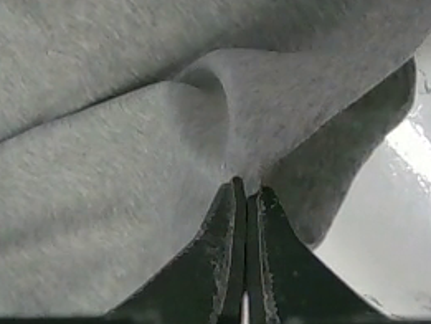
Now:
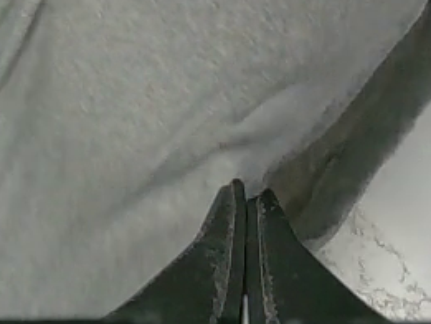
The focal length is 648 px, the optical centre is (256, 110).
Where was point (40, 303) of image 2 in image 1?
out of view
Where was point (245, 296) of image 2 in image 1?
on the gripper
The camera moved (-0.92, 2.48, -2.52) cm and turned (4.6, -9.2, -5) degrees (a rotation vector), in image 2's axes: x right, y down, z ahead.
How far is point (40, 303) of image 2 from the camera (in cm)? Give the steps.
In image 1: out of view, so can't triangulate
Depth: about 50.0 cm
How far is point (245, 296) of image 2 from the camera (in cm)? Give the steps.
In image 1: it moves with the camera, so can't triangulate
Depth: about 8.6 cm
